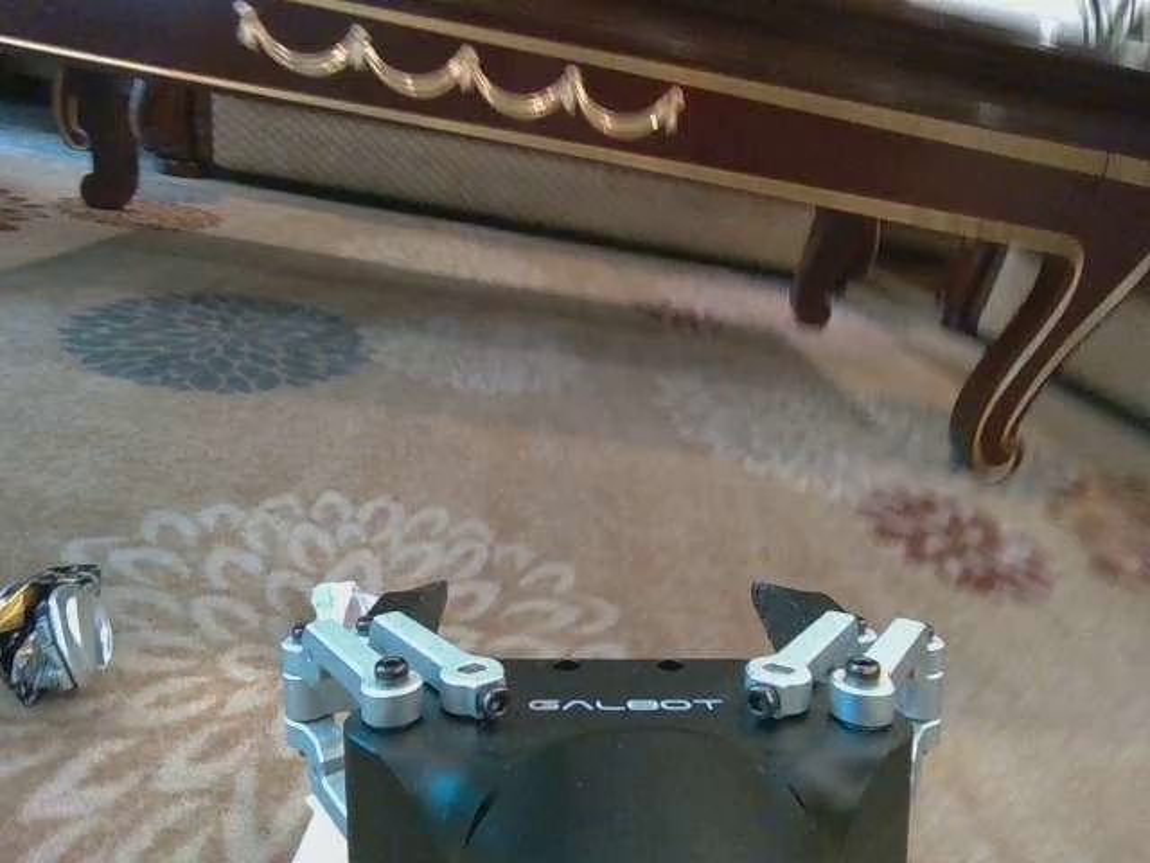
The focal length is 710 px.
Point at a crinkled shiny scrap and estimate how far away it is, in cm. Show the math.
Position in the image: (51, 630)
Endpoints: (40, 573), (64, 693)
Apparent span = √((64 − 40)² + (693 − 573)²) = 122 px
True span ≈ 7.2 cm
Depth = focal length × true span / apparent span = 710 × 7.2 / 122 = 41.9 cm
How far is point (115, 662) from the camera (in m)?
0.434
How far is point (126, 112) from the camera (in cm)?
139.9
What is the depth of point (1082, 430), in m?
1.249
